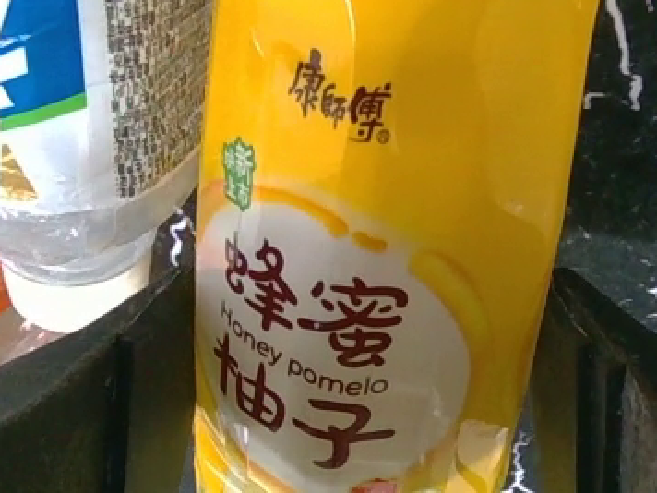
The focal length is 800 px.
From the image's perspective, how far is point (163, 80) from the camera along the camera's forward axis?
11.3cm

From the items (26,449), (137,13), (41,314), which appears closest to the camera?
(26,449)

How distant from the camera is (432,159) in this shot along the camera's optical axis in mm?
93

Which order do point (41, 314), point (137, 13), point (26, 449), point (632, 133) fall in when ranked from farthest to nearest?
point (41, 314) > point (632, 133) > point (137, 13) > point (26, 449)

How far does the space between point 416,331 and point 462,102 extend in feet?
0.11

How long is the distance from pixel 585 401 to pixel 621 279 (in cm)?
6.9

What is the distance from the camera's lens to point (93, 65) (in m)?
0.10

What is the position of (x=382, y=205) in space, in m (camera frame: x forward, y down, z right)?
(0.096, -0.005, 0.007)

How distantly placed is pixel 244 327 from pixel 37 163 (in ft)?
0.12

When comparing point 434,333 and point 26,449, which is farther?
point 434,333

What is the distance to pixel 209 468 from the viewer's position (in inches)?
5.43

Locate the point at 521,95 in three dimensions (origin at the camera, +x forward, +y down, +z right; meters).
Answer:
(0.092, -0.018, 0.023)

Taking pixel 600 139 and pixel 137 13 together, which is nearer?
pixel 137 13

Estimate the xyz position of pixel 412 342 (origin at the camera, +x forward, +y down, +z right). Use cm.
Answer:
(10.8, 1.3, 1.2)

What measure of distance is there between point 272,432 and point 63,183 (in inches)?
1.83

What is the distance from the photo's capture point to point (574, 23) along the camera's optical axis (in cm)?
9.2

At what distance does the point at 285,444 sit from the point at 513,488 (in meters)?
0.13

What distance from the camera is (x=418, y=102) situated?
8.9 cm

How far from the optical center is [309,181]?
0.319 ft

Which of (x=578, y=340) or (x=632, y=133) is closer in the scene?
(x=578, y=340)

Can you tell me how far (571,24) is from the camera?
0.300 ft

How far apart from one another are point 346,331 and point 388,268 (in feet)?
0.04

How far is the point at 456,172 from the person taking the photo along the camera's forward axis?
3.71 inches
